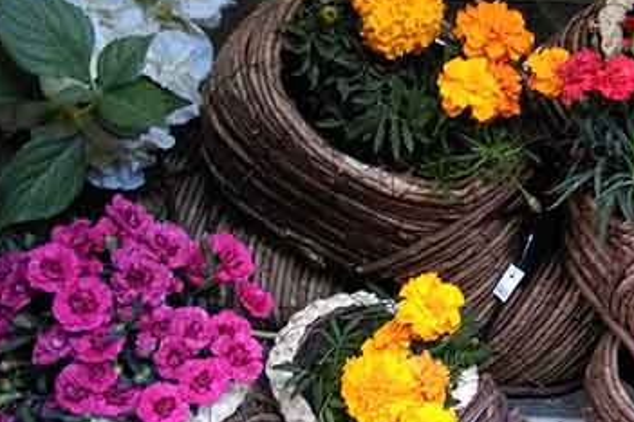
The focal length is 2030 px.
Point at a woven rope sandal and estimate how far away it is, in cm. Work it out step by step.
Pixel: (389, 210)
Edges: (208, 83), (587, 354)
Size in pixels = √((587 - 208)² + (354 - 83)²) = 466 px
Real size ≈ 39.9 cm
Depth = focal length · real size / size in pixels = 2030 · 39.9 / 466 = 173.8 cm
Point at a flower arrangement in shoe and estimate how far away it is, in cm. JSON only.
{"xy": [98, 338], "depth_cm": 161.3}
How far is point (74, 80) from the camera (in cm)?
163.8
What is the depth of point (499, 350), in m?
1.85
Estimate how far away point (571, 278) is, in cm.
182.6
